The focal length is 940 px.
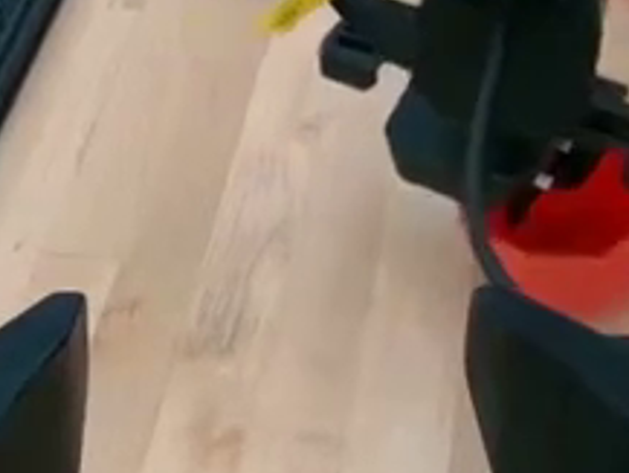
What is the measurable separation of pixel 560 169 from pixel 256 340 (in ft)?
0.566

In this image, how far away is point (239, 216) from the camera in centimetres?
53.0

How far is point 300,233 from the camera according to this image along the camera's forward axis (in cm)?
51.8

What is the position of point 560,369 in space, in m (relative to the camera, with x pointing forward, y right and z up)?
(0.088, 0.022, -0.012)

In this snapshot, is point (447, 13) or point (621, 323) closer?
point (447, 13)

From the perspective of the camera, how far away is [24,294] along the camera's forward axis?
1.700 ft

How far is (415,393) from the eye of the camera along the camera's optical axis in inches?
18.14

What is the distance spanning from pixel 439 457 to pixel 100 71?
1.084 feet

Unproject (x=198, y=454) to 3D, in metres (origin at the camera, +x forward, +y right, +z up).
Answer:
(0.457, -0.057, -0.104)

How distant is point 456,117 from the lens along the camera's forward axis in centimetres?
33.3

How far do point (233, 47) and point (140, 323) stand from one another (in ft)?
0.660

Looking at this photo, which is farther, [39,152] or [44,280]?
[39,152]

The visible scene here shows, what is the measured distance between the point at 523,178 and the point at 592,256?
0.335 feet

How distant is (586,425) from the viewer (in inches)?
3.32

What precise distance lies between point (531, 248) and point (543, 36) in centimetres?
16.4

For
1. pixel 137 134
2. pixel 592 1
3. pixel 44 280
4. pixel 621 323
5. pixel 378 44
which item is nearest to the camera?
pixel 592 1

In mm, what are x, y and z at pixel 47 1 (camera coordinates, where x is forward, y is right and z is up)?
(636, -188, 166)

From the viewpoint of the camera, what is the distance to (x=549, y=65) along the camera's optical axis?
1.010 ft

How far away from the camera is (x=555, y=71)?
308mm

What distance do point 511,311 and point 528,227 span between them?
1.177 ft

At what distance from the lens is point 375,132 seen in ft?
1.801

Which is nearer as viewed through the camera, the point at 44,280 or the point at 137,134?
the point at 44,280

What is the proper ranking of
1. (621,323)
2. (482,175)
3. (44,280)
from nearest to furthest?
(482,175) < (621,323) < (44,280)
